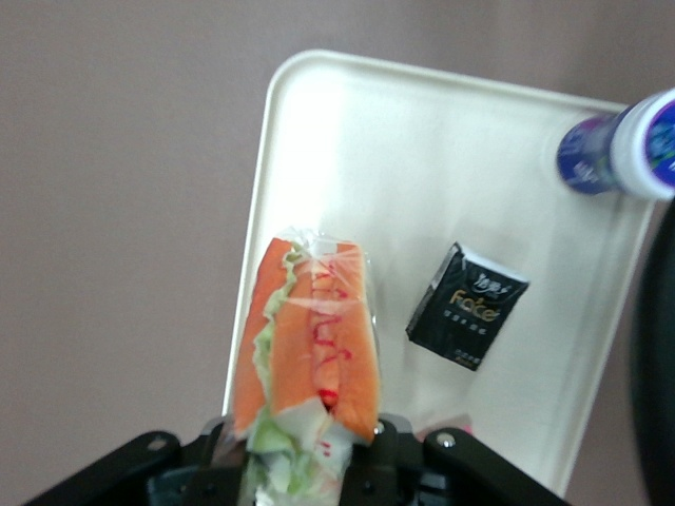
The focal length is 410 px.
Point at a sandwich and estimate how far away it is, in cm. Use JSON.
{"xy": [307, 347], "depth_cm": 12.2}
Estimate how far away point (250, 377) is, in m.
0.123
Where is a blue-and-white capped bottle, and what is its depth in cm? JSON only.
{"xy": [621, 147], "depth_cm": 20.3}
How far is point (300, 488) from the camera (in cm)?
10.9
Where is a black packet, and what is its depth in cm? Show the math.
Position in the image: (466, 307)
Edges: (439, 356), (490, 265)
Size in the image = √((490 − 439)² + (356 − 265)²) = 104 px
Physical size ≈ 7.0 cm
Depth = focal length × physical size / size in the image = 410 × 7.0 / 104 = 27.6 cm
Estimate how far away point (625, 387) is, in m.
0.300
